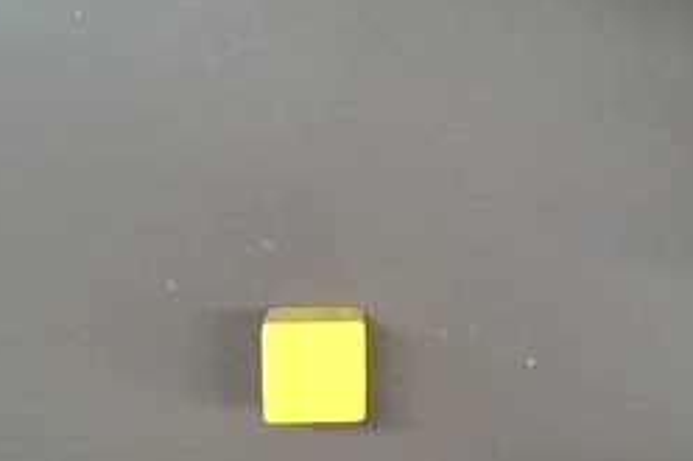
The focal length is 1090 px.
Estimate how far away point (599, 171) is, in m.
0.554
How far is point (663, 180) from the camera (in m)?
0.555
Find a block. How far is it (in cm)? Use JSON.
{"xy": [311, 367], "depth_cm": 51.8}
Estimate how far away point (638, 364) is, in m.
0.570
